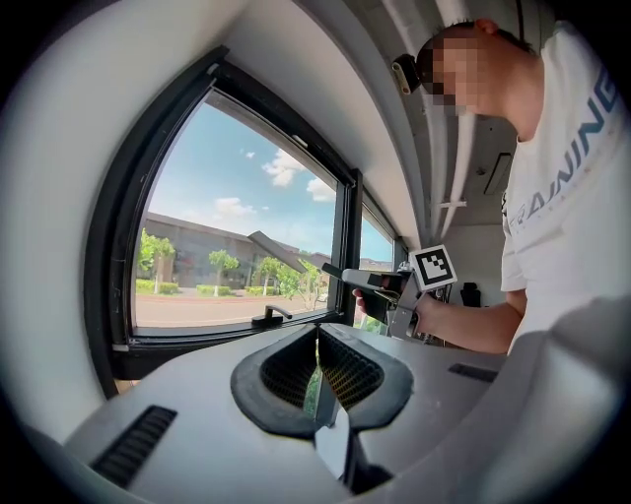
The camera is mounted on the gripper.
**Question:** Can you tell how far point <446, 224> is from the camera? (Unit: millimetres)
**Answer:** 1962mm.

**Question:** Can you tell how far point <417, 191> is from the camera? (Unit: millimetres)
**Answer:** 1336mm.

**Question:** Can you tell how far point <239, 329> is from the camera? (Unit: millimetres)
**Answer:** 391mm.

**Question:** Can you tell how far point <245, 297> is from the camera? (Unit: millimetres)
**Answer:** 471mm.

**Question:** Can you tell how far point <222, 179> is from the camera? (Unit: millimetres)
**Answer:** 407mm.

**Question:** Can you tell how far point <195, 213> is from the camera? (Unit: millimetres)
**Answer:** 354mm.

